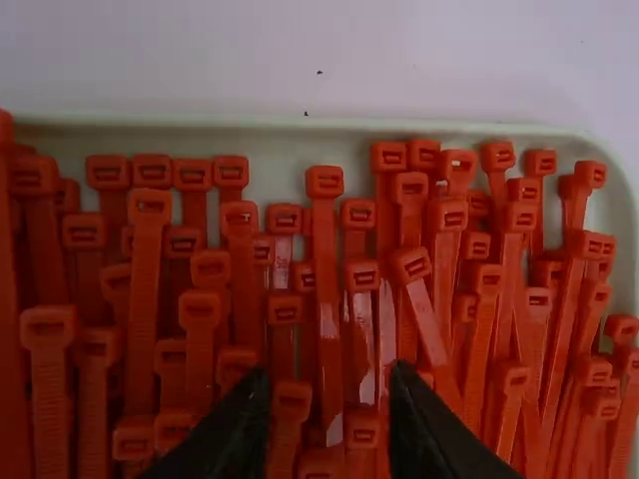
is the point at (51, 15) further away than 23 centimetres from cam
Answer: No
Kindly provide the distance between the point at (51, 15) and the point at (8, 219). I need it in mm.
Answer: 53 millimetres
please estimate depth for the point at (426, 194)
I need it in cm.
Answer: 10.4 centimetres
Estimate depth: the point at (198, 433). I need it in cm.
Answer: 6.2 centimetres
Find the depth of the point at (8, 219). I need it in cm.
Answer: 7.8 centimetres
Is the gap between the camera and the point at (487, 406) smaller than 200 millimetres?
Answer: Yes
